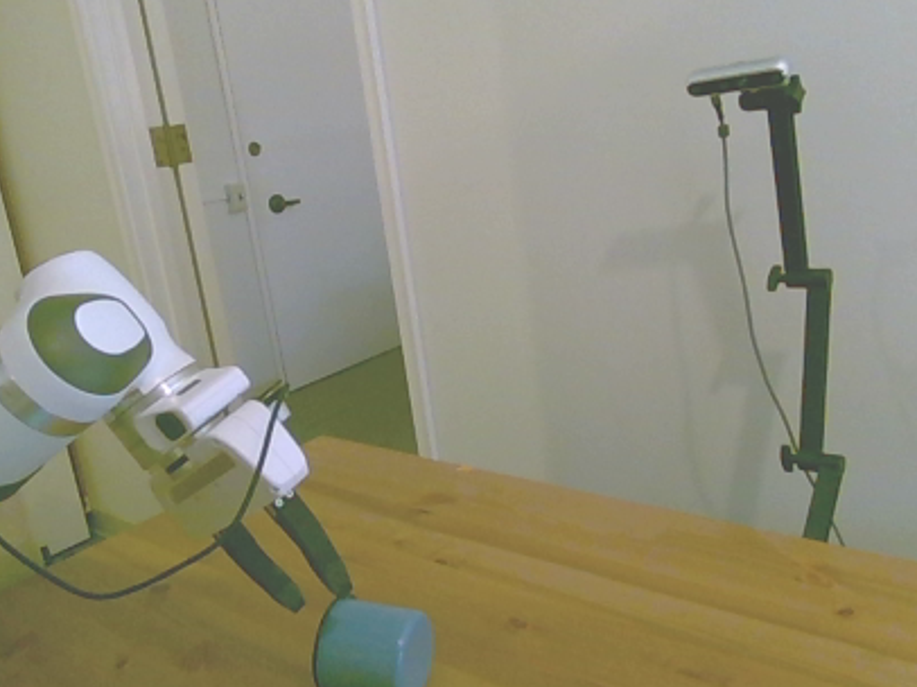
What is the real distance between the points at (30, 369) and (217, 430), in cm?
13.6
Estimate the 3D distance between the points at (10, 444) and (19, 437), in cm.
0.9
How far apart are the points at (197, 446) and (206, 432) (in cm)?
2.3
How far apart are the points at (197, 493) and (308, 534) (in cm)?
11.1
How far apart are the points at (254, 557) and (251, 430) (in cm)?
16.4
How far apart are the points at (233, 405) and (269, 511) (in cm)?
9.2
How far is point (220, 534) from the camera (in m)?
0.788
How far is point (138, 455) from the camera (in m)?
0.718
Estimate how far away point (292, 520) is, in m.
0.708
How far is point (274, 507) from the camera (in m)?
0.703
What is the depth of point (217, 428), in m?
0.668
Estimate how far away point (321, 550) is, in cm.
71.9
